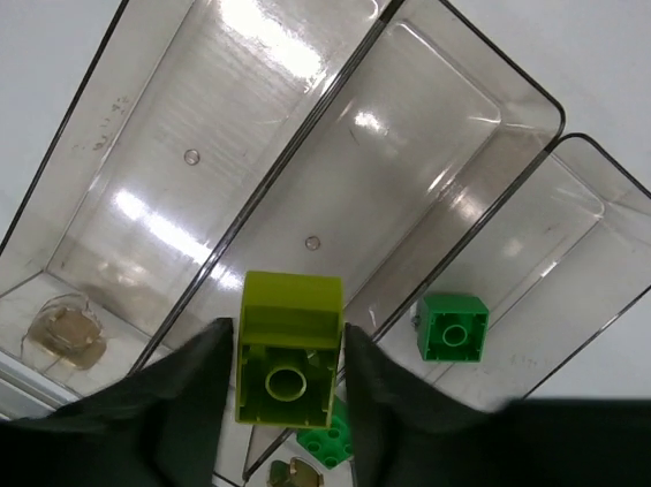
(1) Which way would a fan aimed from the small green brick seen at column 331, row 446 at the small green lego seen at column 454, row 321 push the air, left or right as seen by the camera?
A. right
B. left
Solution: A. right
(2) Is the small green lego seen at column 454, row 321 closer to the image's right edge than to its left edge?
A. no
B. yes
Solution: B. yes
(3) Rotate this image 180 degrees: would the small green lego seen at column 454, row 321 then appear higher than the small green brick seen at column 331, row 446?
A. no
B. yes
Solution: A. no
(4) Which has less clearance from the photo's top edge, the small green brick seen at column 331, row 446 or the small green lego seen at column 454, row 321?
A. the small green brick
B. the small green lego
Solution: B. the small green lego
